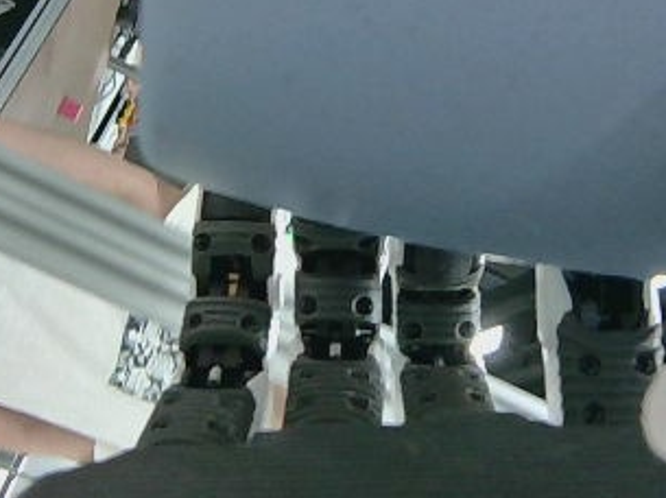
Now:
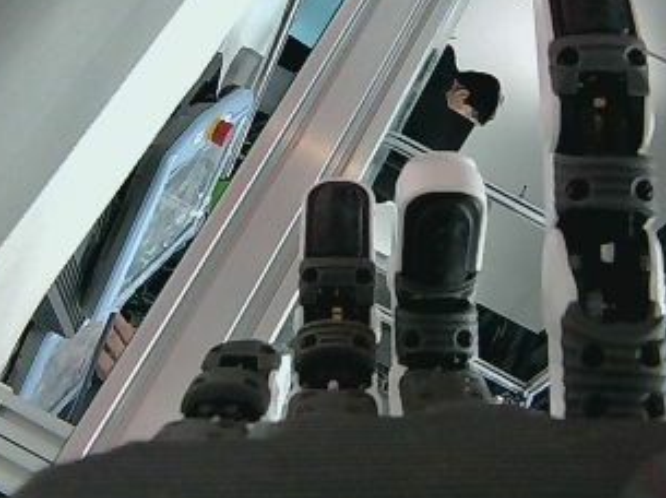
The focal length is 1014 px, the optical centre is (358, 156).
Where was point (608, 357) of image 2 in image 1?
moved
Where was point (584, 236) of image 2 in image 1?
moved
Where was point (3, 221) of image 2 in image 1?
out of view
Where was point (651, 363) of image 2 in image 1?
on the gripper
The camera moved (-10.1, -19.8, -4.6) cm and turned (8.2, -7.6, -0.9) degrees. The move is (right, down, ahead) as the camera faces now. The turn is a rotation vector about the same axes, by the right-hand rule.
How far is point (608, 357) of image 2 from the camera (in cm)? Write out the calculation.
Match in image 1: it moved, so can't triangulate
Depth ≈ 16.7 cm
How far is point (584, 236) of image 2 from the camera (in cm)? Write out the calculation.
Match in image 1: it moved, so can't triangulate
Depth ≈ 17.3 cm
